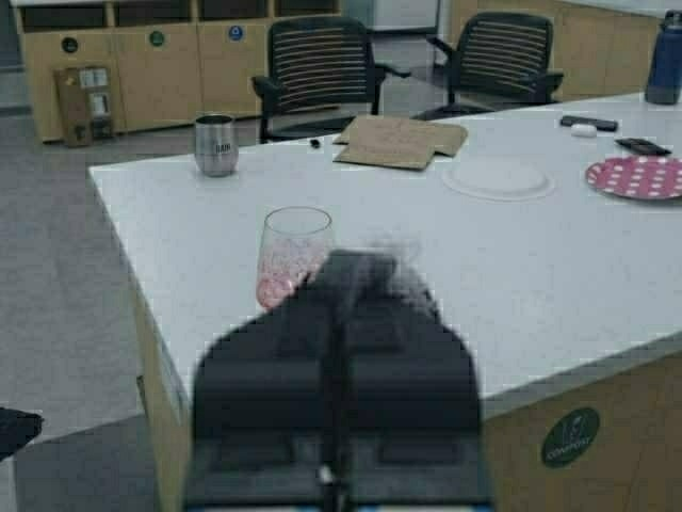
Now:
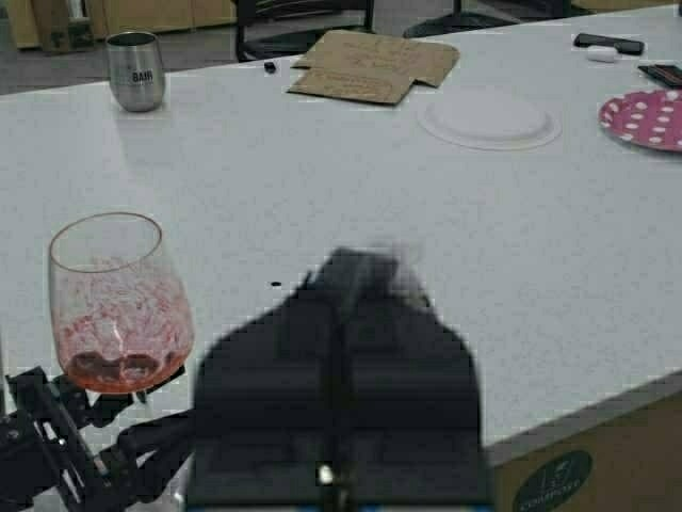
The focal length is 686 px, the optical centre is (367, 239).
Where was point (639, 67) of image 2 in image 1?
[616, 141]
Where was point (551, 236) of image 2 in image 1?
[556, 258]
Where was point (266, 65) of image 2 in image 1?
[312, 142]
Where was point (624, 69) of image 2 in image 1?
[604, 142]
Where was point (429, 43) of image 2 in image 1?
[442, 124]
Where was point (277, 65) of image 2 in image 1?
[321, 142]
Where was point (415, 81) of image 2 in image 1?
[434, 152]
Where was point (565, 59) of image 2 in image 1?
[554, 135]
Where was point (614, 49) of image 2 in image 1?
[593, 127]
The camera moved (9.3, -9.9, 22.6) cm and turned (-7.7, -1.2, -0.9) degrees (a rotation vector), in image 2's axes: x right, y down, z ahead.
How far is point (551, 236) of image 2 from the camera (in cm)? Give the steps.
In image 1: (556, 258)
Lens distortion: small
Corrected for the turn = (556, 258) rotated by (7.7, 1.2, 0.9) degrees = (573, 168)
Parallax in y = 168 - 236 = -68 px
Pixels from centre = 168 - 239 = -71 px
Depth = (focal length · move down - pixels from centre · move ahead) / parallax = (686 · (-9.9) - (-71) · 22.6) / (-68) = (-6791.4 - (-1604.6)) / (-68) = -5186.8 / (-68) = 76.3 cm
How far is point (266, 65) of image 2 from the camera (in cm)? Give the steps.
In image 1: (312, 142)
Lens distortion: small
Corrected for the turn = (312, 142) rotated by (7.7, 1.2, 0.9) degrees = (327, 45)
Parallax in x = 327 - 266 = 61 px
Pixels from centre = 327 - 367 = -40 px
Depth = (focal length · move right - pixels from centre · move ahead) / parallax = (686 · 9.3 - (-40) · 22.6) / 61 = (6379.8 - (-904)) / 61 = 7283.8 / 61 = 119.4 cm
